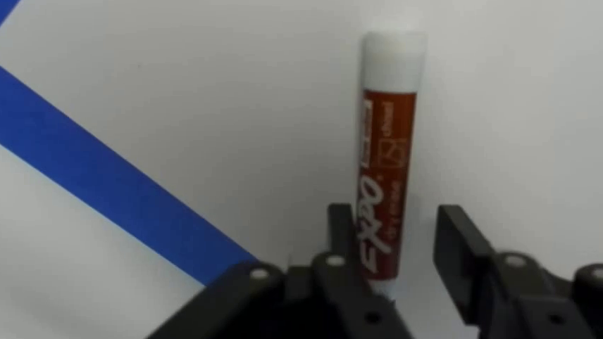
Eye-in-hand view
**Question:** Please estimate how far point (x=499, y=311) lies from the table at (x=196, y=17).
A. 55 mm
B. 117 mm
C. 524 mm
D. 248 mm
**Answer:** B. 117 mm

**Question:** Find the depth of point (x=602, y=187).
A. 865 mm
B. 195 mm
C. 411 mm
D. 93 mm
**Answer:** B. 195 mm

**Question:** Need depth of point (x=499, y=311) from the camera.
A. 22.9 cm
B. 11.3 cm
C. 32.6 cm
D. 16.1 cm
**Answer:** B. 11.3 cm

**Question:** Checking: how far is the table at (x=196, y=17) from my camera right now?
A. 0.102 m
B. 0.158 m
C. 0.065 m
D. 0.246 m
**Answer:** B. 0.158 m

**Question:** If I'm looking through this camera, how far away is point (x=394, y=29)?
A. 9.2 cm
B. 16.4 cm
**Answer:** B. 16.4 cm

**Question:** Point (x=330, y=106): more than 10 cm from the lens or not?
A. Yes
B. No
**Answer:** A. Yes

